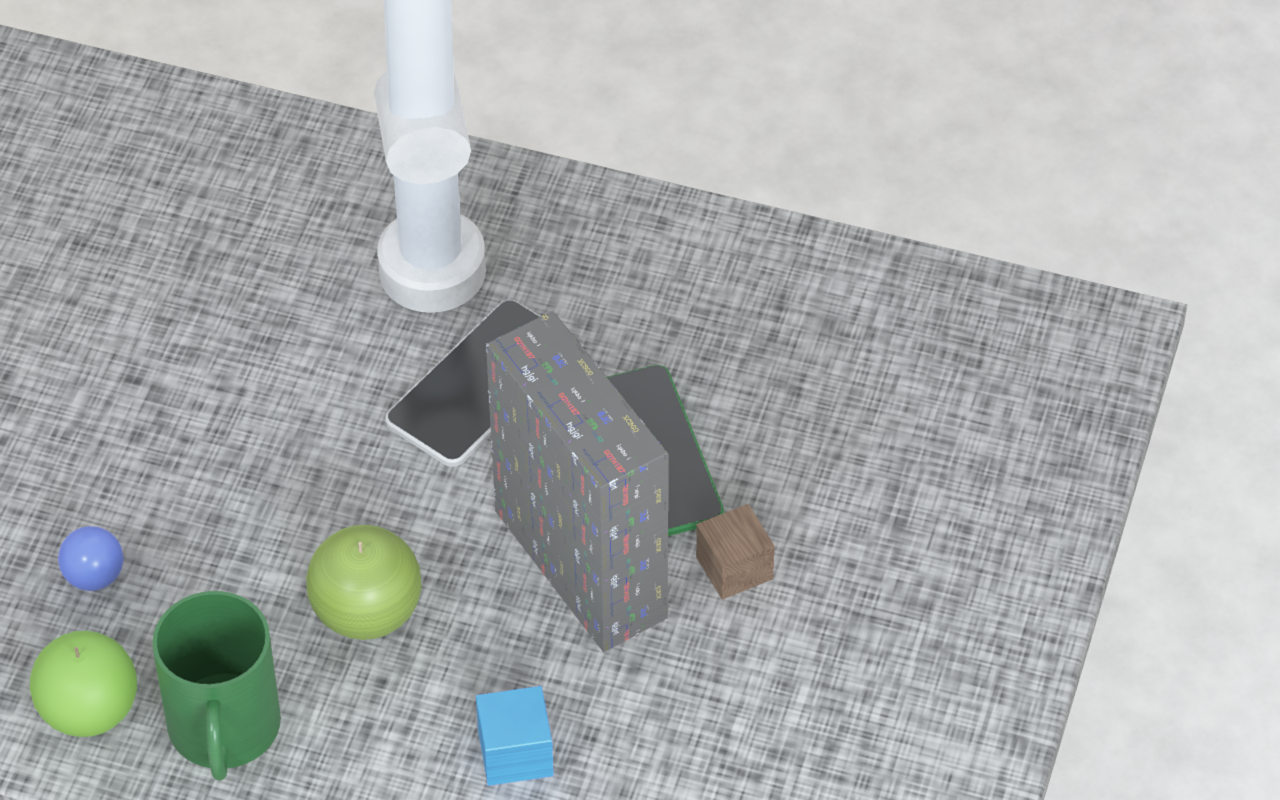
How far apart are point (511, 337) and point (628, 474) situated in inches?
5.72

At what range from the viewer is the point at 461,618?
9.660ft

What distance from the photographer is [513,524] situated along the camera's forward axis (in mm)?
2977

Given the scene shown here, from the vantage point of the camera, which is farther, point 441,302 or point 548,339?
point 441,302

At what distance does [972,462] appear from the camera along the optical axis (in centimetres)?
302.9

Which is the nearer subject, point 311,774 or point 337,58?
point 311,774

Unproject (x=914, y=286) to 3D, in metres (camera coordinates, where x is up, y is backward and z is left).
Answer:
(0.088, -3.133, -0.213)

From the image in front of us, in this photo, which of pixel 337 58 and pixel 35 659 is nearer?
pixel 35 659

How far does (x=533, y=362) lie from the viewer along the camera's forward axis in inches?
111.46

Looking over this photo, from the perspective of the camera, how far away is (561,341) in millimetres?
2842

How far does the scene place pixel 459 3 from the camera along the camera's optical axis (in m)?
4.439

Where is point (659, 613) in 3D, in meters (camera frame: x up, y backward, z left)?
(-0.155, -2.931, -0.014)

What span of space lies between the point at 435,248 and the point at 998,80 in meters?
1.416

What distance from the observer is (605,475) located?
277.1cm

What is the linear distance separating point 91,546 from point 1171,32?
6.063 feet

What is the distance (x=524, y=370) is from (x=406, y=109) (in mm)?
249

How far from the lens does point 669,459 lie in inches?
118.96
